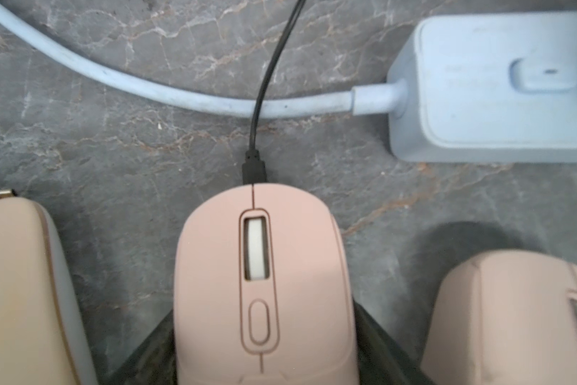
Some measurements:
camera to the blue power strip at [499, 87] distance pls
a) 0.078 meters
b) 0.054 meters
a
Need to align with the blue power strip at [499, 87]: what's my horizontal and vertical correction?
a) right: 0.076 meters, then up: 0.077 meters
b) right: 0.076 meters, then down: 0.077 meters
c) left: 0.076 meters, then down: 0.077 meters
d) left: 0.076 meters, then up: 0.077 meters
a
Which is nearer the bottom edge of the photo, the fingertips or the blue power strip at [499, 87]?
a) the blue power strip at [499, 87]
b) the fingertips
b
